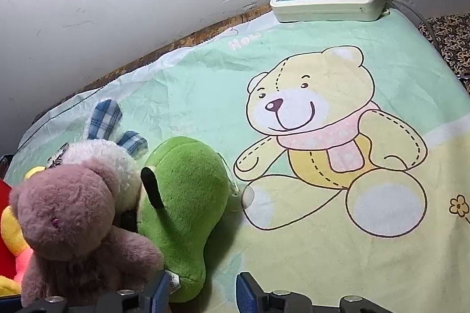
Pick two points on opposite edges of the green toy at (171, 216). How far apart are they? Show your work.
Real size ≈ 6.0 cm
Endpoints: (138, 207), (212, 229)
Apparent size = √((212 − 138)² + (229 − 207)²) = 77 px
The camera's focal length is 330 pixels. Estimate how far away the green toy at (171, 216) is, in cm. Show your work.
Depth = focal length × real size / apparent size = 330 × 6.0 / 77 = 25.7 cm
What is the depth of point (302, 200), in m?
0.261
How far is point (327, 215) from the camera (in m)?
0.243
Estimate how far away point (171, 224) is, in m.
0.235
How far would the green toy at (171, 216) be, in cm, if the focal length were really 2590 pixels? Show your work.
Depth = focal length × real size / apparent size = 2590 × 6.0 / 77 = 201.8 cm
